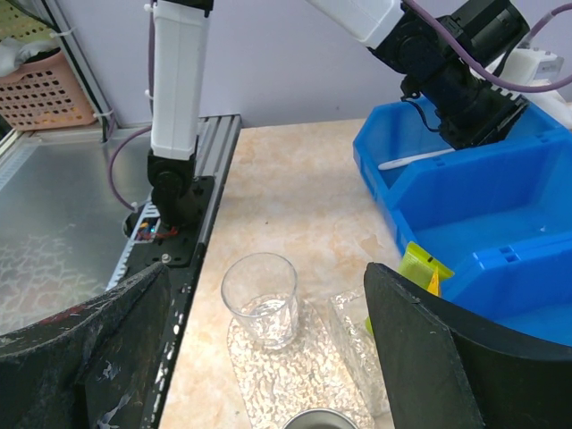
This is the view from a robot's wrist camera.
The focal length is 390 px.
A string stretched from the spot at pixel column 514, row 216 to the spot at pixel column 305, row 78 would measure 459 millimeters.
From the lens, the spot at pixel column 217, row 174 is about 704 millimeters away.
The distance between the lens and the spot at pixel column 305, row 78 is 777 millimeters.
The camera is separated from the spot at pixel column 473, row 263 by 378 millimeters.
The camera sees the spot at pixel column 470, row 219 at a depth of 548 millimeters.
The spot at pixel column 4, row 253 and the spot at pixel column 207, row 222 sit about 347 millimeters from each other.
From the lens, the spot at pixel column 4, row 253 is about 630 millimeters away.
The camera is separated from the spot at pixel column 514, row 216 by 543 millimeters.
